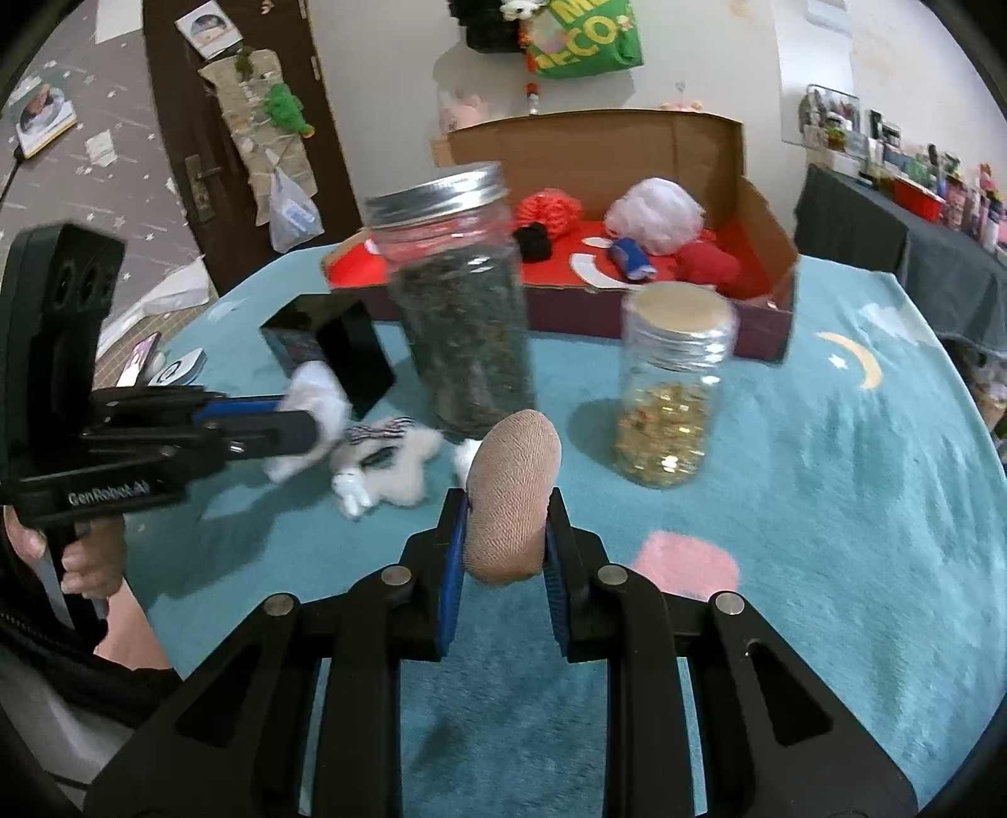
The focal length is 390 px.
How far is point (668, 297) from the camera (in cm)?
12.6
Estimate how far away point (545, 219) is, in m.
0.363
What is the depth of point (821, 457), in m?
0.144
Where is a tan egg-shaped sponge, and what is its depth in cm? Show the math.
Position in the image: (515, 467)
Endpoints: (466, 488), (548, 503)
Apparent span = sqrt((548 - 466)^2 + (503 - 488)^2) = 83 px
True span ≈ 2.3 cm
Distance = focal length * true span / apparent span = 390 * 2.3 / 83 = 10.8 cm
